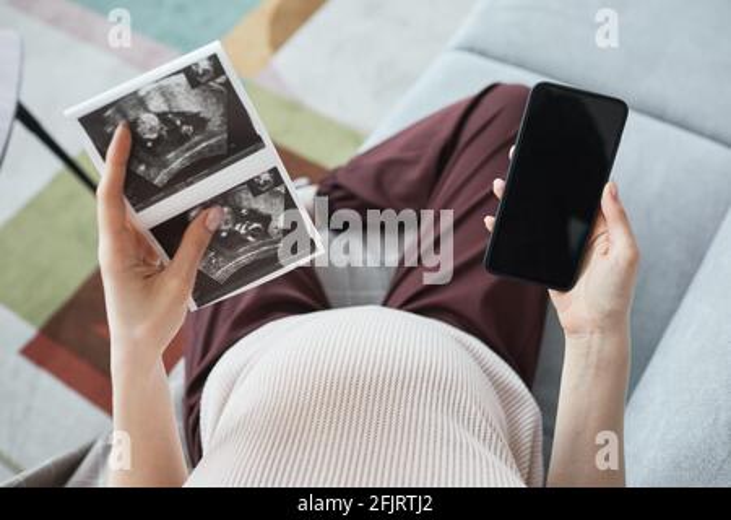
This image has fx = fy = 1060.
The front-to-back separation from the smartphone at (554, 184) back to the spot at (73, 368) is 0.44 m.
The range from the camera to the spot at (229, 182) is 0.89 m.
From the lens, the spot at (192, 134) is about 0.86 m away.
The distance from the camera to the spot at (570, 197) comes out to 0.90 m.
